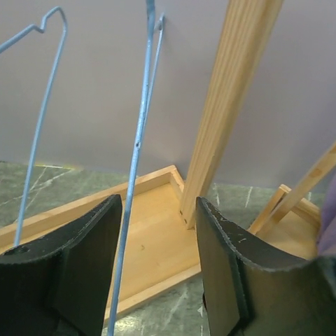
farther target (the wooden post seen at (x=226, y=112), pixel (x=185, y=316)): Pixel (x=185, y=316)
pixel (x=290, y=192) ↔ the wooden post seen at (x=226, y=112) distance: 9 inches
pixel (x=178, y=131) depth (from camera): 22 inches
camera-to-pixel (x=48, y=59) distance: 18 inches
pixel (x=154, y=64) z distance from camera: 17 inches
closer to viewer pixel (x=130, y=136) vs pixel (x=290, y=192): Pixel (x=290, y=192)
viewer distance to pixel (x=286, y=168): 24 inches
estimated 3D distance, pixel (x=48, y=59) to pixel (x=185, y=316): 20 inches
